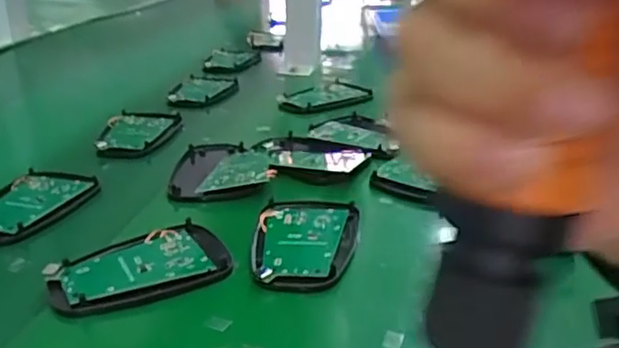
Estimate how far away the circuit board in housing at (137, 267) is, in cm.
34.4
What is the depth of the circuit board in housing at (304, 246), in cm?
36.6
